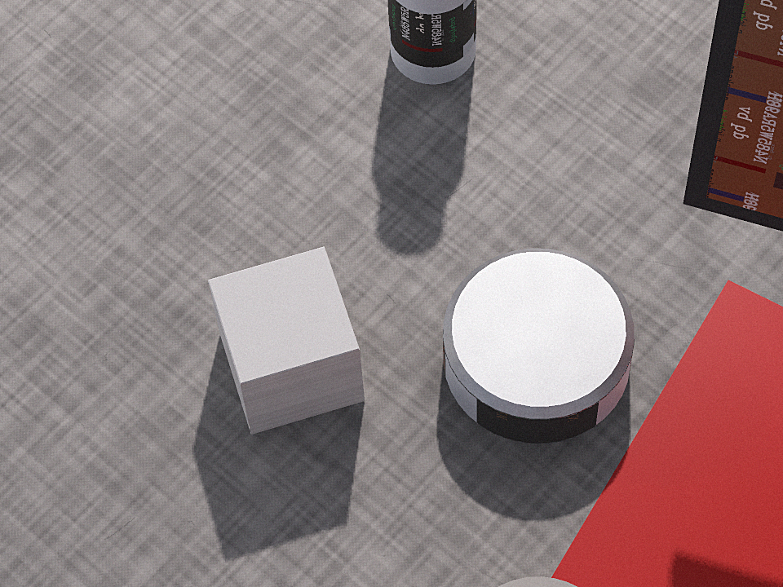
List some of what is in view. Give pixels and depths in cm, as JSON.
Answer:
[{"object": "can", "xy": [537, 346], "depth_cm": 95.2}]

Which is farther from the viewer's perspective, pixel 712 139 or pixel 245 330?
pixel 245 330

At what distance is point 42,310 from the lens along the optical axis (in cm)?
100.8

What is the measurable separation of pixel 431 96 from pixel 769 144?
9.98 inches

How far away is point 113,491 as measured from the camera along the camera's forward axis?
0.964m

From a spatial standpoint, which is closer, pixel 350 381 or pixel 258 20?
pixel 350 381

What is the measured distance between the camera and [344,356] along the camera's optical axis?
935 millimetres

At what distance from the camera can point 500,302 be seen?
963mm

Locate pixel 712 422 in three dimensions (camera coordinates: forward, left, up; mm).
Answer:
(970, -144, -58)

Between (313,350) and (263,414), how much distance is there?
46 mm

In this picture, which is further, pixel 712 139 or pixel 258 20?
pixel 258 20

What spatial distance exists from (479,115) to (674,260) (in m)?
0.121

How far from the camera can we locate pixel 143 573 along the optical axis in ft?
3.102

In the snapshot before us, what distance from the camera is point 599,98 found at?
1053 mm

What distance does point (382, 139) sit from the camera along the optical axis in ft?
3.431

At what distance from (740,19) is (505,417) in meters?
0.240

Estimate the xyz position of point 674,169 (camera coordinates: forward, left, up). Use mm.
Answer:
(1033, -135, 59)

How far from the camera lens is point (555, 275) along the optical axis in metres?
0.969
